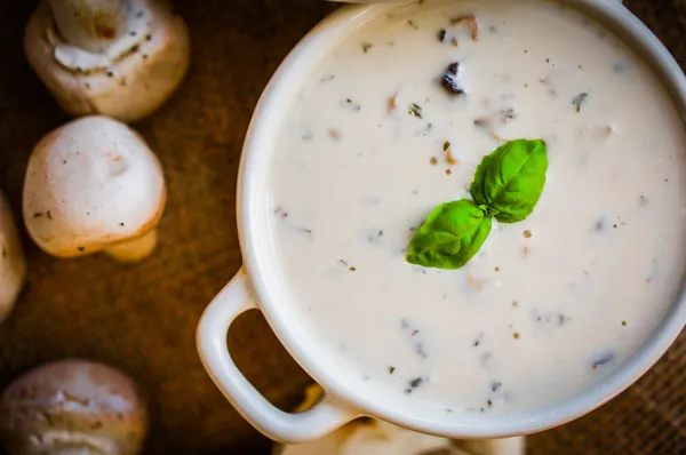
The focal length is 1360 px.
> From this vantage point, how far off is the whole white mushroom at pixel x=94, y=191?
1. 78.0 cm
2. 41.2 cm
2
> Actual length of the bowl handle at pixel x=241, y=385, please.
1. 4.5 cm
2. 1.0 cm
3. 9.5 cm
4. 2.1 cm
1
> Would you mind estimating how wide the green basil leaf at pixel x=449, y=236 is in cm?
1.6 cm
> What's the real length of the green basil leaf at pixel x=449, y=236, longest dimension in cm?
2.3 cm
> Tell me how long the basil sprig at pixel x=491, y=200 is, end to end.
1. 2.4 cm
2. 1.3 cm
3. 4.5 cm
3
> I'd like to know the width of the whole white mushroom at pixel x=94, y=191.
1. 8.9 cm
2. 1.2 cm
3. 4.5 cm
4. 2.3 cm
3
> I want to know how far the mushroom stem at pixel x=134, y=247 is from the basil sprig at pixel x=491, y=200.
1. 13.5 cm
2. 22.5 cm
3. 37.6 cm
1
